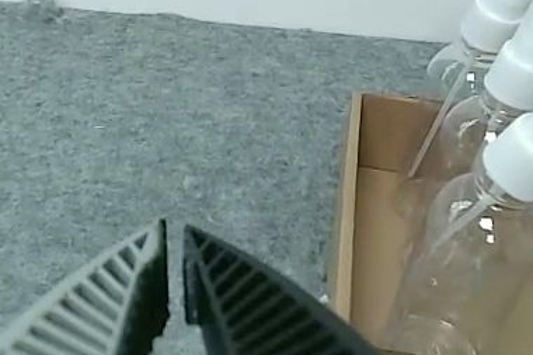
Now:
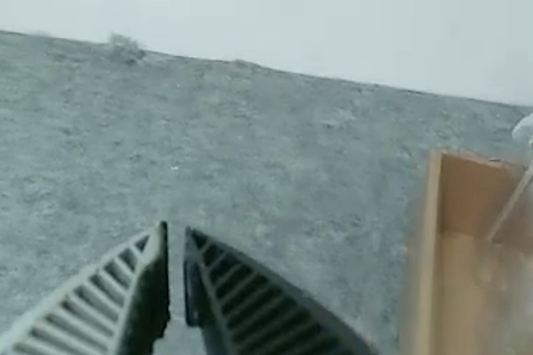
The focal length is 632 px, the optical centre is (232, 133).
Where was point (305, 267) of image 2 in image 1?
[234, 216]
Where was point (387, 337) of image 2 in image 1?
[315, 277]
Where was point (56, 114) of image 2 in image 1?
out of view
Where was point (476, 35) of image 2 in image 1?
out of view
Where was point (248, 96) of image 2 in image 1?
[173, 48]
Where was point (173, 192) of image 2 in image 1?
[97, 152]
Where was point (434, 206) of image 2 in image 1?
[356, 147]
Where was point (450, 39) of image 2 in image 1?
out of view
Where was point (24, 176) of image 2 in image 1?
out of view
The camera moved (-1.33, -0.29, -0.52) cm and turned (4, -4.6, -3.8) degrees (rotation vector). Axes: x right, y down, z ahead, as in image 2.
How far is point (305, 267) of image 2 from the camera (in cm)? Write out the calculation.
Match in image 1: (234, 216)
Lens distortion: small
Corrected for the turn = (234, 216) rotated by (-4, 4.6, 3.8) degrees = (278, 263)
Parallax in x = 278 - 305 = -27 px
Pixels from centre = 278 - 232 = 46 px
Depth = (focal length × move right - pixels from centre × move ahead) / parallax = (632 × (-1.33) - 46 × (-0.52)) / (-27) = (-840.56 - (-23.92)) / (-27) = -816.64 / (-27) = 30.2 cm
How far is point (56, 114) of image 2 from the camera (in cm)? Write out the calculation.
Match in image 1: out of view, so can't triangulate
Depth by eye ≈ 39.7 cm
